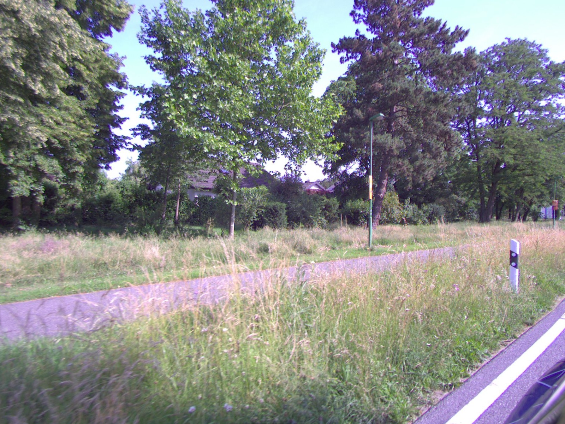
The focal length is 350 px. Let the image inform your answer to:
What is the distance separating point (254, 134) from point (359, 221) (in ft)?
47.7

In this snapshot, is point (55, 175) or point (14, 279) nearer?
point (14, 279)

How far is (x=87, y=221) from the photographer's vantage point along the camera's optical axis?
22914mm

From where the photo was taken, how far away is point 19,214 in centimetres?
1517

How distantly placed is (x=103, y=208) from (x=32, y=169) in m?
11.0

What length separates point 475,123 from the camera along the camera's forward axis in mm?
39996

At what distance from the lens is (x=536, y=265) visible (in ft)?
22.4

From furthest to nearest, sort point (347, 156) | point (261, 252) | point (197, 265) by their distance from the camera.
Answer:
1. point (347, 156)
2. point (261, 252)
3. point (197, 265)

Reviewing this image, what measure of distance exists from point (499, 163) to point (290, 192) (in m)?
27.0

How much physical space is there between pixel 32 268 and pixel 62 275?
73 cm

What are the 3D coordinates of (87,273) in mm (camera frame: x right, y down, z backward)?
(-4321, 1308, -7556)

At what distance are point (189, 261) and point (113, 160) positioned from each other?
10.5 meters

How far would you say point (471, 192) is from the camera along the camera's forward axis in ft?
140

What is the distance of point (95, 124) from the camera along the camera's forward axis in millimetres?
14253

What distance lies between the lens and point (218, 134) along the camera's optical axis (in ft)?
40.7

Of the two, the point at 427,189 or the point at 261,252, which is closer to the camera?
the point at 261,252

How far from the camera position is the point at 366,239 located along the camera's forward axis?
15599mm

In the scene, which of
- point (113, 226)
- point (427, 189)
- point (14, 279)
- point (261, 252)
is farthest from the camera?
point (427, 189)

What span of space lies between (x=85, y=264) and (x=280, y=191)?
1883 cm

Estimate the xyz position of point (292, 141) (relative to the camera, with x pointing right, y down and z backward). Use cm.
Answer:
(42, -288, -1491)

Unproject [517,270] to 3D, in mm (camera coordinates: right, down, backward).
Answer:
(4489, 1079, -6939)

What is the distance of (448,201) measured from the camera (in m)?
38.2

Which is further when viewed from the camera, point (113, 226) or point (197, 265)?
point (113, 226)
